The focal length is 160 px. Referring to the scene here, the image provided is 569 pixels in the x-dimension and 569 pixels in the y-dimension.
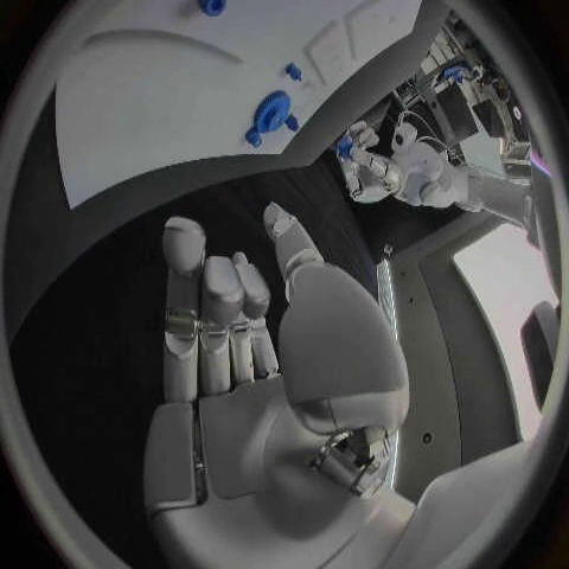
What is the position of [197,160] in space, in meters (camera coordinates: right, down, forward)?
(-0.112, -0.134, 0.175)

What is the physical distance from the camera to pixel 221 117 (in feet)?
0.446

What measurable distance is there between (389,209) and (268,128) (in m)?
2.799

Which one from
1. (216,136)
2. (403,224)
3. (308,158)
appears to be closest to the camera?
(216,136)

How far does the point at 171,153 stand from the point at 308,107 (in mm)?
256

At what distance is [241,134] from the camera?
187mm

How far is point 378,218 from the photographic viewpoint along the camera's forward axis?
2345 millimetres

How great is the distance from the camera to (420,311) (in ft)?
5.319

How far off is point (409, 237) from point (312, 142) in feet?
8.929

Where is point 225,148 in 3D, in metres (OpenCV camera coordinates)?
(-0.077, -0.155, 0.190)

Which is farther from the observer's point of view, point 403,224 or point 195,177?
point 403,224

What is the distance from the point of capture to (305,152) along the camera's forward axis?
481 millimetres

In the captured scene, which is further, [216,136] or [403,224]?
[403,224]

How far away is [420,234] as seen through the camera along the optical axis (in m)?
1.986

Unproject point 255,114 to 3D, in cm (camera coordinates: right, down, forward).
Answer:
(-3.2, -18.3, 16.7)

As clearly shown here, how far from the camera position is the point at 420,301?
1678 mm

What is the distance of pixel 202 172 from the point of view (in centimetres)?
20.5

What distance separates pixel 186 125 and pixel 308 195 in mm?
1475

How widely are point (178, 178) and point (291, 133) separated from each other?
0.244 meters

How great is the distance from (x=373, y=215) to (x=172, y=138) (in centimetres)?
296.7

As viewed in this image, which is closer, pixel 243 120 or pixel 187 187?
pixel 243 120

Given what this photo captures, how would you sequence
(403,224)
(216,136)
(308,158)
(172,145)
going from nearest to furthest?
1. (172,145)
2. (216,136)
3. (308,158)
4. (403,224)

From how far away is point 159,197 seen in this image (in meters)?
0.167
